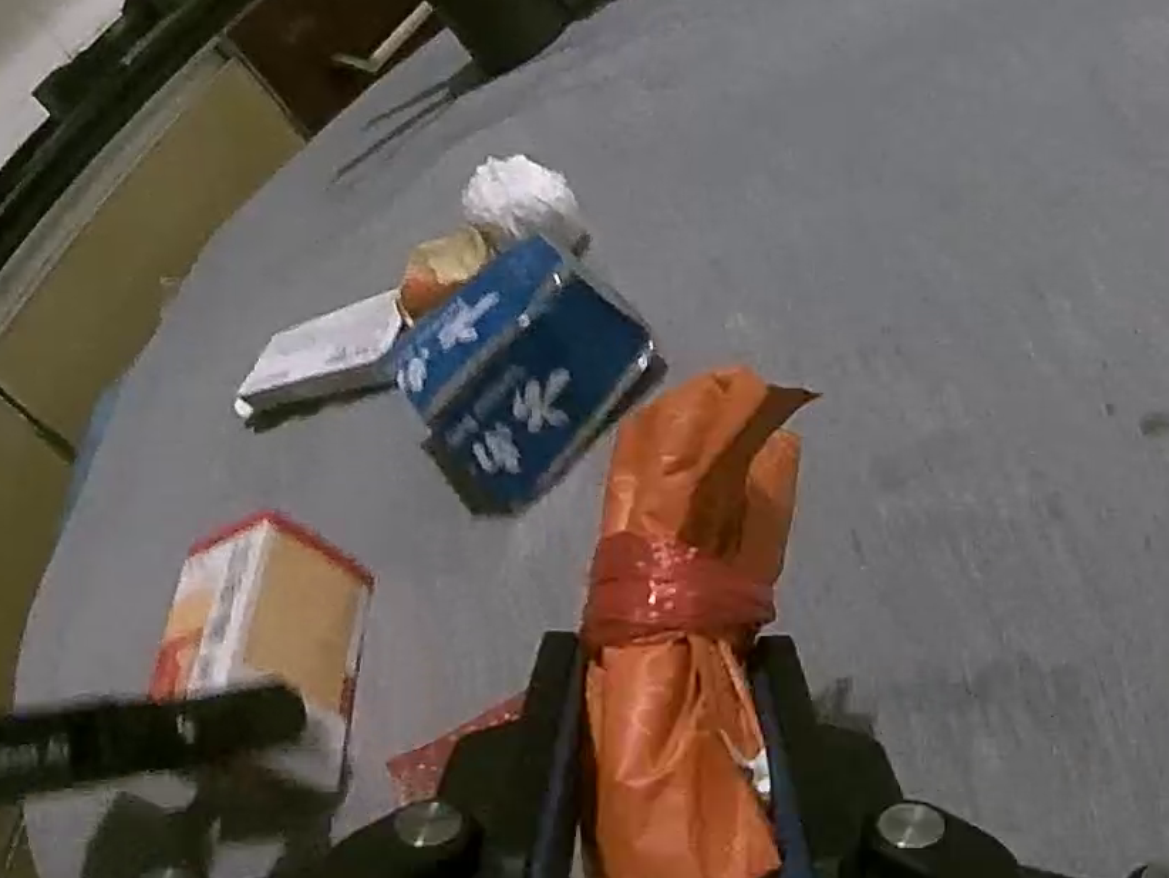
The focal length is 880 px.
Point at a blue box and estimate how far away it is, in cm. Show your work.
Pixel: (535, 353)
Edge pixels: (431, 448), (614, 295)
Apparent size = √((614 − 431)² + (448 − 295)²) = 239 px
Actual size ≈ 7.2 cm
Distance from the camera = focal length × actual size / apparent size = 880 × 7.2 / 239 = 26.5 cm
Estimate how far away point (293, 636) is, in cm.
24.3
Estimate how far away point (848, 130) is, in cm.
30.9
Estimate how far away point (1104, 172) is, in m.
0.232
